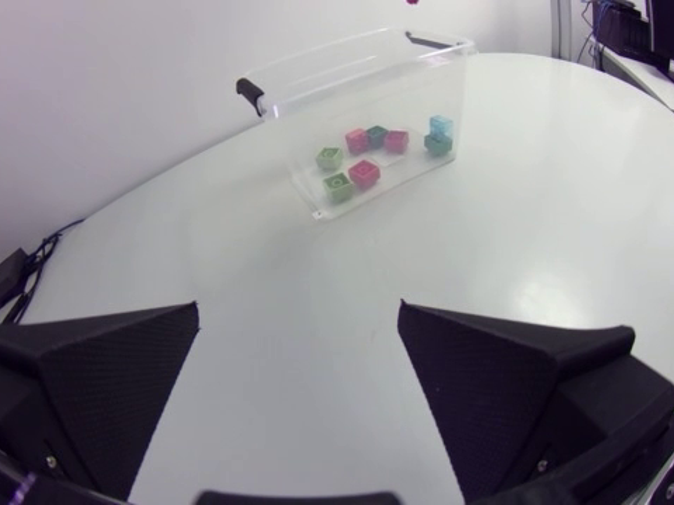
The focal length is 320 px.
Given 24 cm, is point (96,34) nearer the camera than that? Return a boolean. false
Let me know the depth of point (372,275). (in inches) Point (372,275) sits about 13.5 in away.
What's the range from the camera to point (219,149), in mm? Approximately 628 mm.
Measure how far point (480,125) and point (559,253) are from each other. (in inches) Estimated: 11.6 in.
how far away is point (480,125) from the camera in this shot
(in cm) The depth is 49.4 cm.
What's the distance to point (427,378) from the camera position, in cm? 9.1 cm from the camera.
